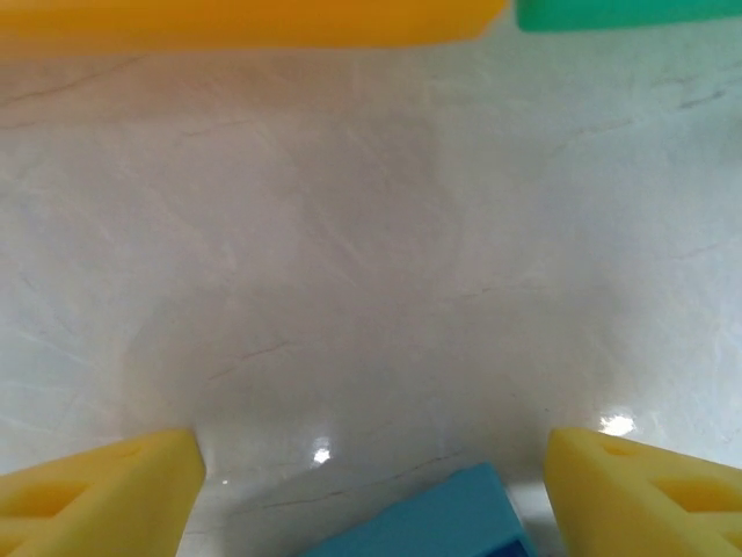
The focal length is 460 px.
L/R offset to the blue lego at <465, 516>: right: 0.7in
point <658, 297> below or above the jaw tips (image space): above
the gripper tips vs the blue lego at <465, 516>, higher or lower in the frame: higher
